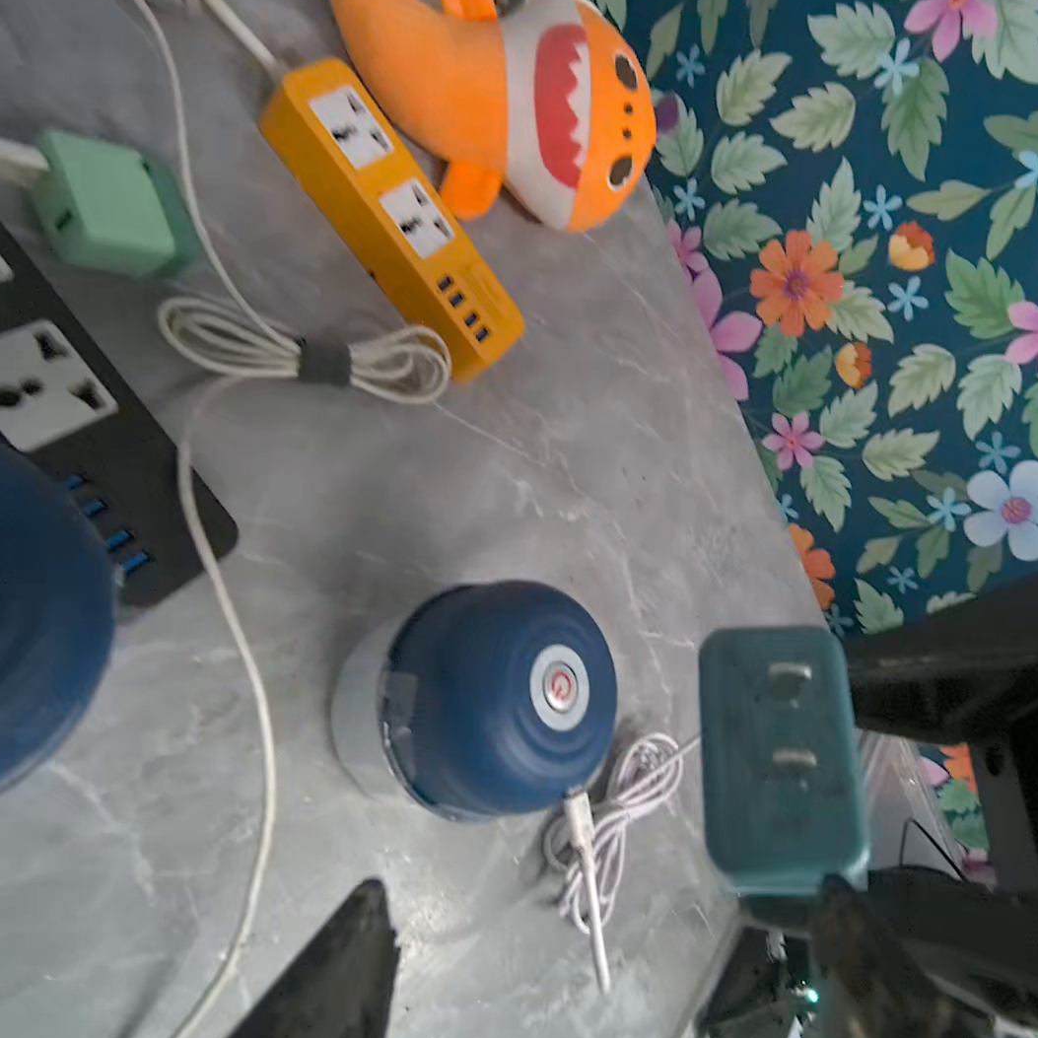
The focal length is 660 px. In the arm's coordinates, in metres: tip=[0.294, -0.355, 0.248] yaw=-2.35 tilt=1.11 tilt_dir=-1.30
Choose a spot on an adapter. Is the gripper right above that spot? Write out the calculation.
Adapter: at (334, 142)
Where the gripper would land: (174, 874)
Error right in the picture ≈ -0.014 m (measured parallel to the ground, though from here the point appears right of the landing spot)
Error up in the picture ≈ 0.311 m
Picture right, in the arm's axes = (cos(yaw), sin(yaw)) = (cos(-2.35), sin(-2.35)) = (-0.703, -0.711)
Picture up, in the arm's axes = (-sin(yaw), cos(yaw)) = (0.711, -0.703)
Move = error right × picture right + error up × picture up = -0.014 × (-0.703, -0.711) + 0.311 × (0.711, -0.703) = (0.231, -0.209) m
New position = tip + move = (0.294, -0.355) + (0.231, -0.209) = (0.525, -0.564) m
Length of the move = √(0.231² + (-0.209)²) = 0.312 m
Lined up (within 0.02 m)? 0.312 ≥ 0.02, so no
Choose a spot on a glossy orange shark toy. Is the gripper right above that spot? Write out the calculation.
Glossy orange shark toy: at (519, 93)
Where the gripper would land: (174, 874)
Error right in the picture ≈ 0.064 m
Error up in the picture ≈ 0.384 m
Picture right, in the arm's axes = (cos(yaw), sin(yaw)) = (cos(-2.35), sin(-2.35)) = (-0.703, -0.711)
Picture up, in the arm's axes = (-sin(yaw), cos(yaw)) = (0.711, -0.703)
Move = error right × picture right + error up × picture up = 0.064 × (-0.703, -0.711) + 0.384 × (0.711, -0.703) = (0.228, -0.315) m
New position = tip + move = (0.294, -0.355) + (0.228, -0.315) = (0.522, -0.670) m
Length of the move = √(0.228² + (-0.315)²) = 0.389 m
Lined up (within 0.02 m)? 0.389 ≥ 0.02, so no
